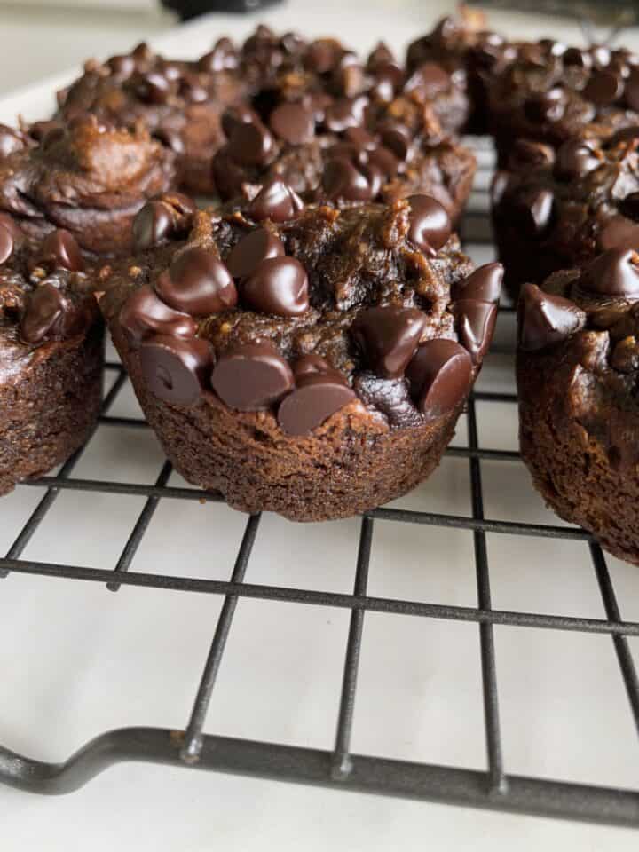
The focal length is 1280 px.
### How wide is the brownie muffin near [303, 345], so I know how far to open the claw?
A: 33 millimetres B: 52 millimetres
B: 52 millimetres

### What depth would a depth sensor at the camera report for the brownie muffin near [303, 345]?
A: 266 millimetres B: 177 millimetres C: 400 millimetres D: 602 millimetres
B: 177 millimetres

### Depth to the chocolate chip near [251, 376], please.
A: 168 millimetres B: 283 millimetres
A: 168 millimetres

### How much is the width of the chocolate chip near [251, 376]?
11 millimetres.

